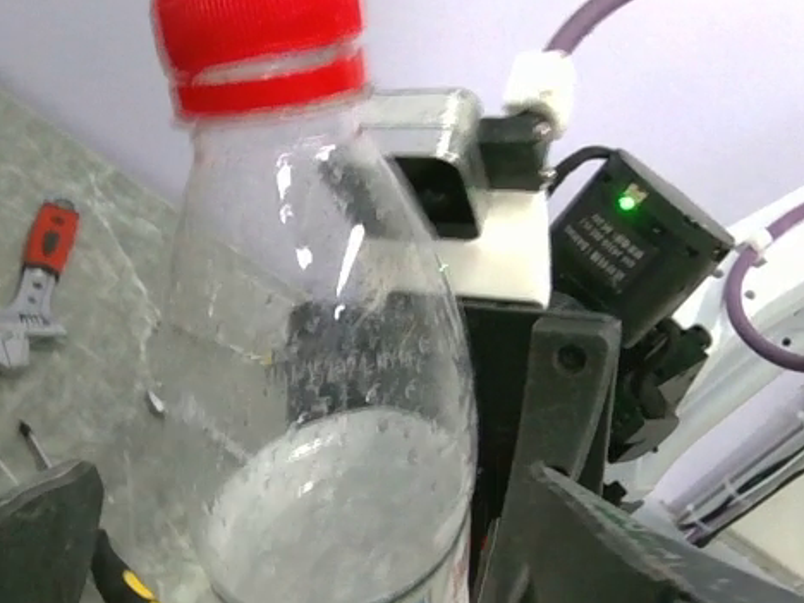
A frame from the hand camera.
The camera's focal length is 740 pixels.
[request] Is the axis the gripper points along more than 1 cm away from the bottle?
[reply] yes
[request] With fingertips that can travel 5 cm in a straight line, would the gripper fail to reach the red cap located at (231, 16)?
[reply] yes
